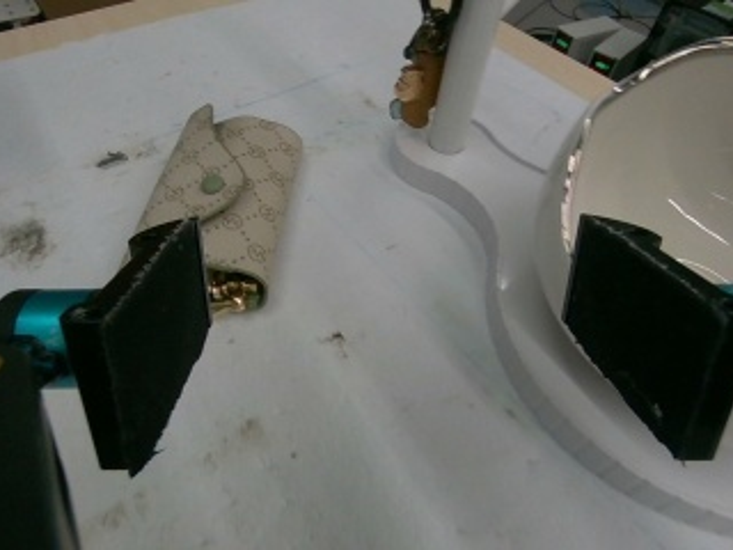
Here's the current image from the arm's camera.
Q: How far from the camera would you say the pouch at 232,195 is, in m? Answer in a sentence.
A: Along the camera's viewing axis, the pouch at 232,195 is 0.211m out.
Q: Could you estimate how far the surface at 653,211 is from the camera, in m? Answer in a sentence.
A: Relative to the camera, the surface at 653,211 sits at a depth of 0.202m.
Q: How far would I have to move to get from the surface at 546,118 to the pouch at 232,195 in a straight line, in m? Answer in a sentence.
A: The surface at 546,118 and the pouch at 232,195 are 0.216m apart.
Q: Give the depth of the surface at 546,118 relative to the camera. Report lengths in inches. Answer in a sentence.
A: From the viewpoint of this photo, the surface at 546,118 is 12.7in away.
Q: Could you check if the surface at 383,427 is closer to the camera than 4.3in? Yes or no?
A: No.
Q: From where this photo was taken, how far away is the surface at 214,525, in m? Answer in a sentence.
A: Looking through the camera, the surface at 214,525 is about 0.162m away.
